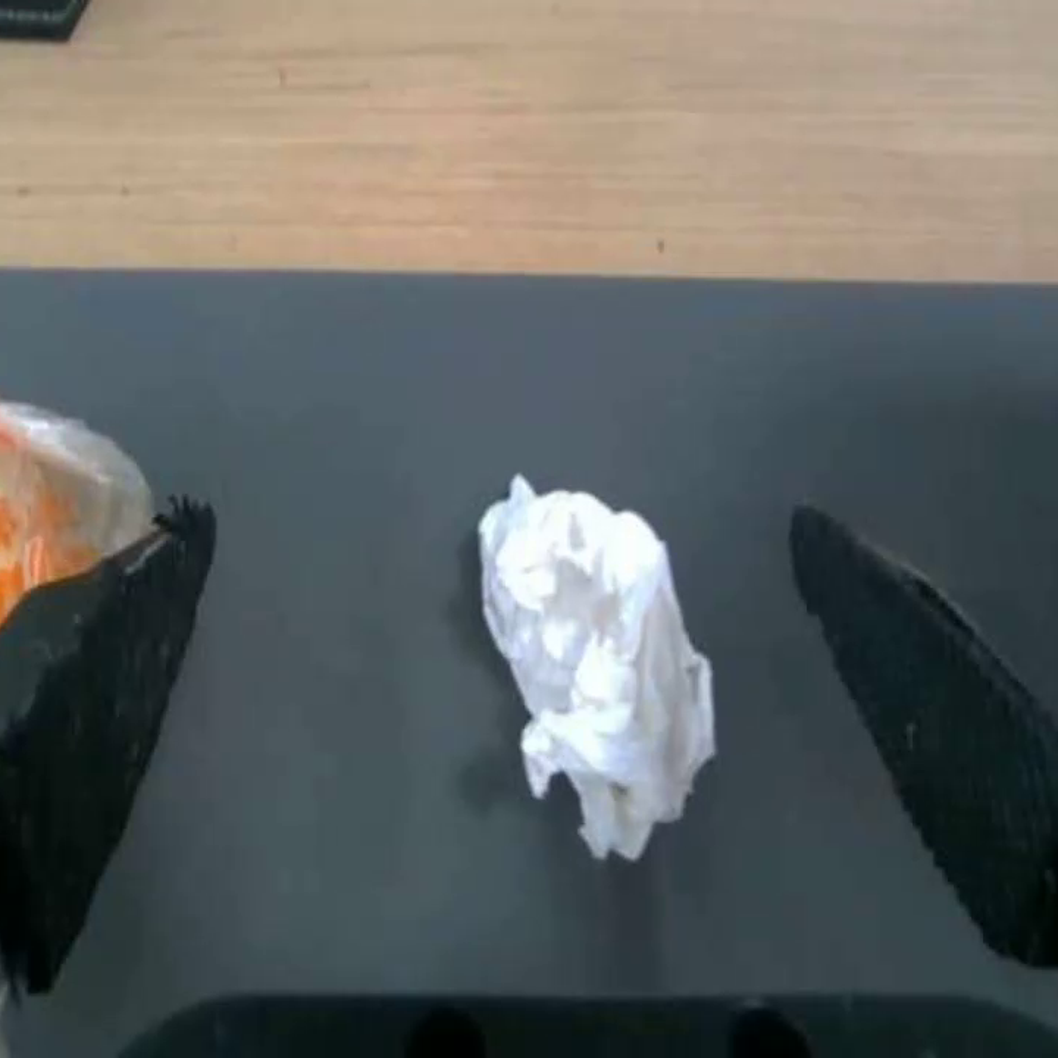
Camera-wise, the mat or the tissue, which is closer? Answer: tissue
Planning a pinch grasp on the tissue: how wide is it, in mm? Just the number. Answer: 36
